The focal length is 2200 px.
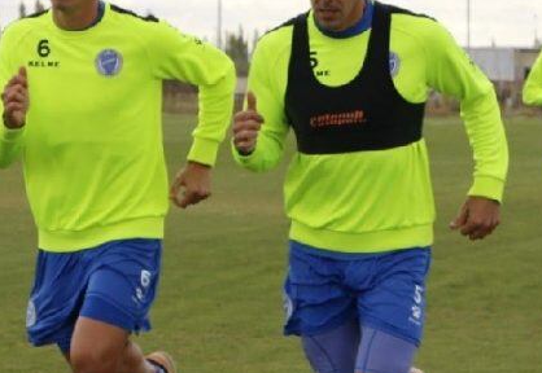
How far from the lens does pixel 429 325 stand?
14.0m

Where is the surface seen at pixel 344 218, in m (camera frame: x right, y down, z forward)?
(0.25, 0.11, 7.35)

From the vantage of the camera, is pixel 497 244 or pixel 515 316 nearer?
pixel 515 316

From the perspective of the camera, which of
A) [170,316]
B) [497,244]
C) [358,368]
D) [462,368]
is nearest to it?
[358,368]

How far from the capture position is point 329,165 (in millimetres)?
7373

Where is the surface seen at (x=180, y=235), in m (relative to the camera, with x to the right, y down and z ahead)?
(-0.88, 0.48, 21.47)

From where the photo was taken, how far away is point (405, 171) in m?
7.39

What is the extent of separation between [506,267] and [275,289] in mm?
2633

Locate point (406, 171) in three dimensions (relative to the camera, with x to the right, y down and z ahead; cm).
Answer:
(46, -5, 739)

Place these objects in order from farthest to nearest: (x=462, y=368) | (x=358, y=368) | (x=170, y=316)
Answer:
(x=170, y=316)
(x=462, y=368)
(x=358, y=368)

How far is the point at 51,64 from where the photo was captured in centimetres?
778

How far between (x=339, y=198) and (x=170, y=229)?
1475 cm

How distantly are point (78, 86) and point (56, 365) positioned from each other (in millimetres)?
4573

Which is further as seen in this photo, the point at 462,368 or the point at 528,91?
the point at 528,91

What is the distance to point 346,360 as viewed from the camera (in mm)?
7429

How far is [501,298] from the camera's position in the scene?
15.7m

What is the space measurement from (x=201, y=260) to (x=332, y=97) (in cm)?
1136

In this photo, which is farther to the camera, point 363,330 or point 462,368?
point 462,368

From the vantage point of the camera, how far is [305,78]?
7.40 meters

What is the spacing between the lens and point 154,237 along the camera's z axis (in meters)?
7.78

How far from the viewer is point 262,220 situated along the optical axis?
23.6 m

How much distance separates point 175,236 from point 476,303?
21.0 ft

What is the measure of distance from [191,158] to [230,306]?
7.33m
